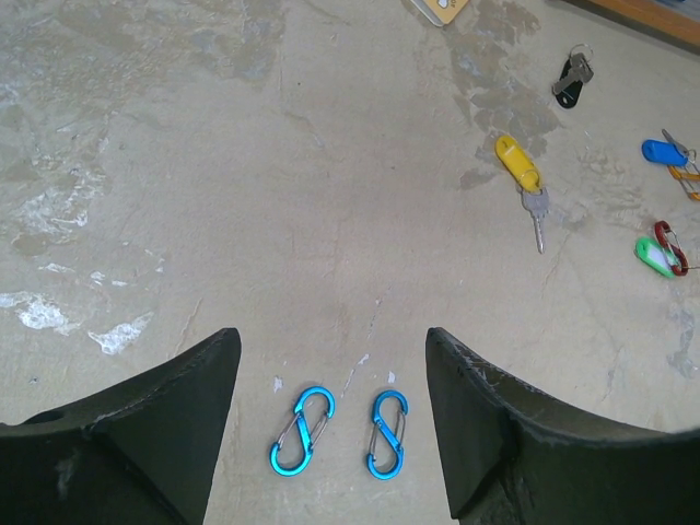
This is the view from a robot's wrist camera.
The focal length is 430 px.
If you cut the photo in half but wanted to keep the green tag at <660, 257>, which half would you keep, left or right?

right

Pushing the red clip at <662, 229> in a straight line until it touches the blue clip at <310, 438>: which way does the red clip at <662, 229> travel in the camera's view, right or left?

left

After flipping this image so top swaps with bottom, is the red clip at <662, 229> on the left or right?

right

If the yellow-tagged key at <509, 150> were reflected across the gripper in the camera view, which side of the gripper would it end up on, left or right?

left

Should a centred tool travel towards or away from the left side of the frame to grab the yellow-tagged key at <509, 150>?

away from

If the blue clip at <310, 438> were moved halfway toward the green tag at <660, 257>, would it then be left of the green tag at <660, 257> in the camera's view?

yes

